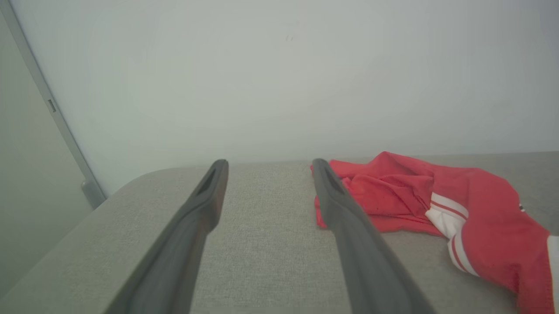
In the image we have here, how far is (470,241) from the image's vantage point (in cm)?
19.2

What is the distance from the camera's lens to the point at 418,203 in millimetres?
269

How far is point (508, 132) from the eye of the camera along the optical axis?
1.833 feet

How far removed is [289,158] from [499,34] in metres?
0.595

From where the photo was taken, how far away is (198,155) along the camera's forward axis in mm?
678

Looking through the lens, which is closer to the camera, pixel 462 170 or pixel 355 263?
pixel 355 263

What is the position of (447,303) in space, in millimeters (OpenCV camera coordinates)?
(160, 143, 188)

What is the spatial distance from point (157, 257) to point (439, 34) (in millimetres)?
649

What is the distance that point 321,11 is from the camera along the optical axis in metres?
0.470

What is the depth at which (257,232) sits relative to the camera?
287mm

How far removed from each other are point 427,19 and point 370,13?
0.426 ft

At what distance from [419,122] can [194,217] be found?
25.63 inches

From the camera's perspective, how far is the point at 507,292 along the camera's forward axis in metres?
0.187

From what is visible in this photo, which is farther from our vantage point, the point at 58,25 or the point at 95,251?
the point at 58,25

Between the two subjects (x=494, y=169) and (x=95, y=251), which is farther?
(x=494, y=169)

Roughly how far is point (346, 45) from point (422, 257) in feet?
1.492

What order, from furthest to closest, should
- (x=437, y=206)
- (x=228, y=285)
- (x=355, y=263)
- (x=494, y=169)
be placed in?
(x=494, y=169), (x=437, y=206), (x=228, y=285), (x=355, y=263)

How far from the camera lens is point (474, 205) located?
0.684 feet

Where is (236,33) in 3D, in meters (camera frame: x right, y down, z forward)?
(-0.098, -0.280, 0.505)

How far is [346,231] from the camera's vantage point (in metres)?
0.069

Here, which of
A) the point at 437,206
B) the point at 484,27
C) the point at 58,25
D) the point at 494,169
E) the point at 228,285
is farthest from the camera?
the point at 58,25

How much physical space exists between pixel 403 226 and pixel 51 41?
90.2 cm

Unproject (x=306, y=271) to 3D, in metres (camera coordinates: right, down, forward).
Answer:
(0.032, 0.133, 0.232)
